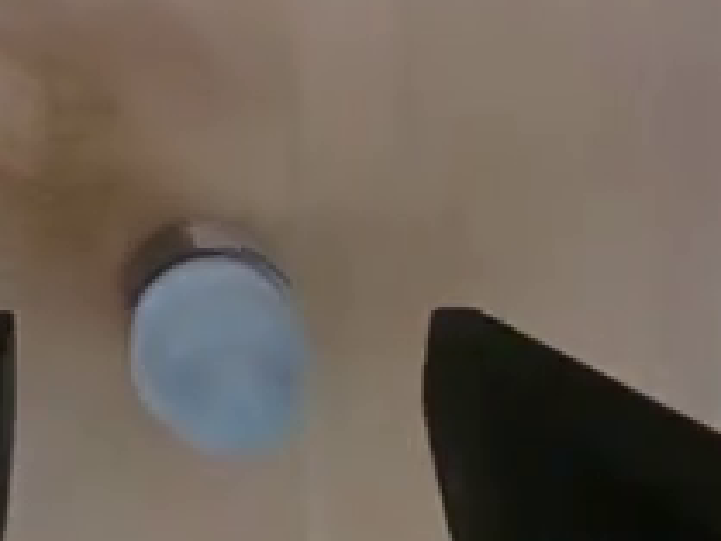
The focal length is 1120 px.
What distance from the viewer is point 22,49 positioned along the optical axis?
132 mm

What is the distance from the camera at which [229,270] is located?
0.118 meters

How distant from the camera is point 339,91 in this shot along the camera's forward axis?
145mm

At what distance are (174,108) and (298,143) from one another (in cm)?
1.7

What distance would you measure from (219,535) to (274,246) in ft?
0.128

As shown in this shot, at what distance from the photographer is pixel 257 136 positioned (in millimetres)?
143

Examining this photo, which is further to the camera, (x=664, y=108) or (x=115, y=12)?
(x=664, y=108)

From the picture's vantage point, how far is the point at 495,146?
5.98 inches

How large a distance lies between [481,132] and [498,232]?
0.013m

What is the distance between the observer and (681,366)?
0.540ft

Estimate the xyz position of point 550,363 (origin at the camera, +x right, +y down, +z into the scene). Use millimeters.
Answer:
(15, 7, 99)

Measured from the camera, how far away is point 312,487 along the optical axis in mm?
153

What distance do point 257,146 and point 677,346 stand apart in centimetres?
6.3

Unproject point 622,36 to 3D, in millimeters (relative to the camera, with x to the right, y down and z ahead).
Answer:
(33, -31, 154)

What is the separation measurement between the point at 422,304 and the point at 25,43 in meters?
0.062

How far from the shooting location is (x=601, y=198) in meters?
0.157

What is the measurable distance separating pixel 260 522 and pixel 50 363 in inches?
1.39

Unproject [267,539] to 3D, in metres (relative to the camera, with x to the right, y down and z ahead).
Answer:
(-0.013, 0.035, 0.152)

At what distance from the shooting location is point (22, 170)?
5.31 inches
